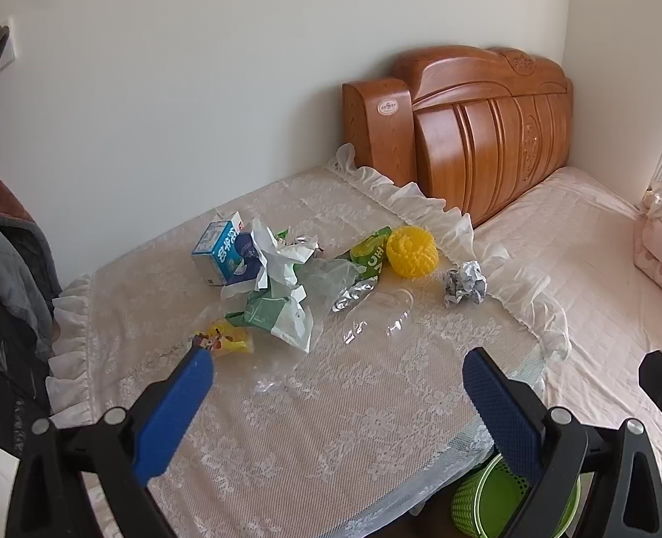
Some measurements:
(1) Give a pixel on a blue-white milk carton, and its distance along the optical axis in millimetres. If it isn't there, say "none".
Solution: column 221, row 253, 425 millimeters
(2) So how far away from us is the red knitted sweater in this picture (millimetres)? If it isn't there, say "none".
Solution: none
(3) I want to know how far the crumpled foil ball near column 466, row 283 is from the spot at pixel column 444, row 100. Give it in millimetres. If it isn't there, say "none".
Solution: 532 millimeters.
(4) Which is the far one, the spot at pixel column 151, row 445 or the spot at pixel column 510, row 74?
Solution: The spot at pixel column 510, row 74.
